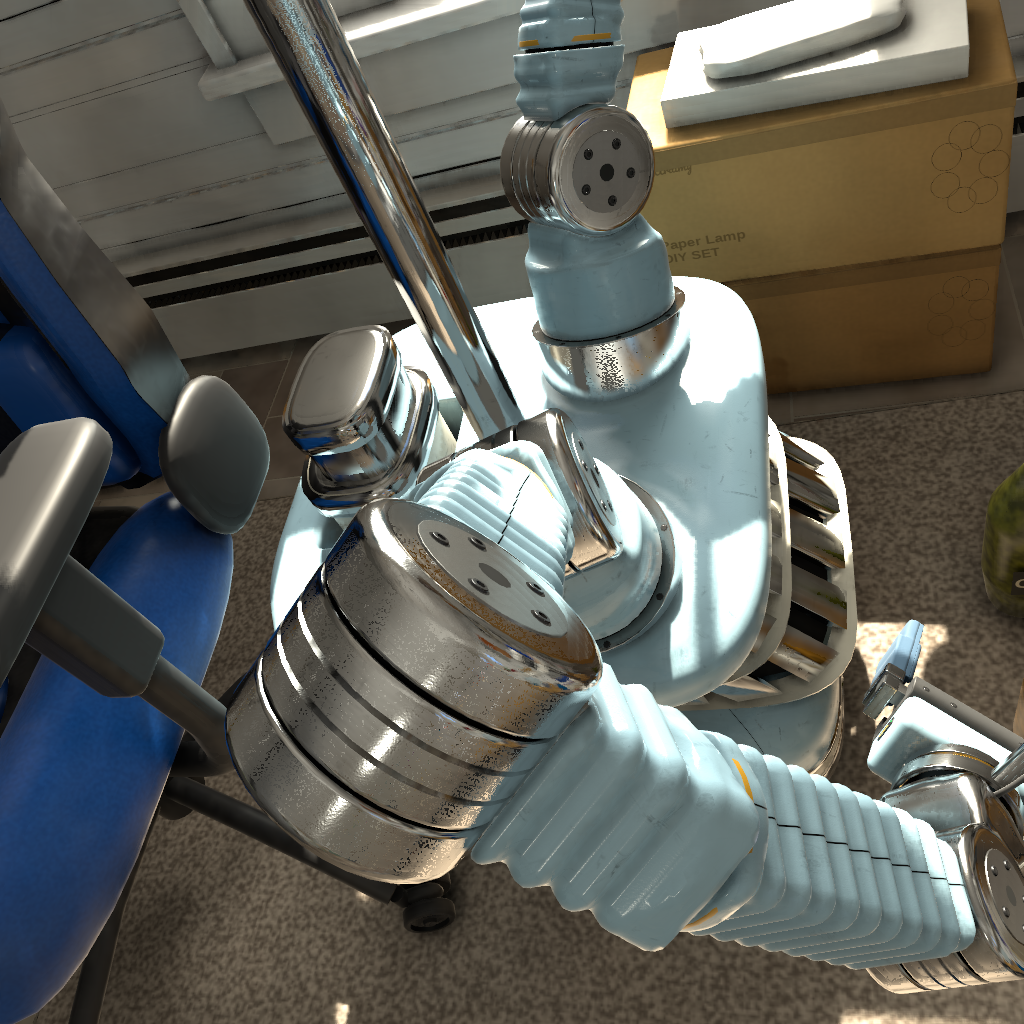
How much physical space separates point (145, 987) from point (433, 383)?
0.80 meters

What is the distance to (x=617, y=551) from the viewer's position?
2.054 feet

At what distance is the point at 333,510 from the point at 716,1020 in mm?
617

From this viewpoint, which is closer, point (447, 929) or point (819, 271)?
point (447, 929)

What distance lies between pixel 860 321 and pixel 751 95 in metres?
0.34

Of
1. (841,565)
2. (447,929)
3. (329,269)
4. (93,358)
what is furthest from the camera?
(329,269)

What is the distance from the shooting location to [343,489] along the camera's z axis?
88.5 centimetres

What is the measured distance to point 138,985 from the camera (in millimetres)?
1134

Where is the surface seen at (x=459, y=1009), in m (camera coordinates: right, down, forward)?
(-0.056, 0.527, 0.996)

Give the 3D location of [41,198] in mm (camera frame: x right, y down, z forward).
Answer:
(-379, -253, 758)

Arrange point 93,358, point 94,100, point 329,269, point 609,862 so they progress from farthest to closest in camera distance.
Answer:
point 329,269
point 94,100
point 93,358
point 609,862

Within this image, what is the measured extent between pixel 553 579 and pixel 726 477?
1.548ft

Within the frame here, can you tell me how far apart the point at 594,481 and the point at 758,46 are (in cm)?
66.5

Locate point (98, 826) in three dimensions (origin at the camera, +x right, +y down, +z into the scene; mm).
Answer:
(-321, 244, 729)

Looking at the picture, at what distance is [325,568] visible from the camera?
0.29m

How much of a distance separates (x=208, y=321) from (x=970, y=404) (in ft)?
4.30

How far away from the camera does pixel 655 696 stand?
0.75m

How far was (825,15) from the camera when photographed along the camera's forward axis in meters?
1.02

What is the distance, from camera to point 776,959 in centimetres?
92.7

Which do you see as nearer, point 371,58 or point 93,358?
point 93,358

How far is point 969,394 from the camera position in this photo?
1.26 meters

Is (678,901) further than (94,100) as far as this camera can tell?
No

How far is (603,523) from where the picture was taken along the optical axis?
1.979ft
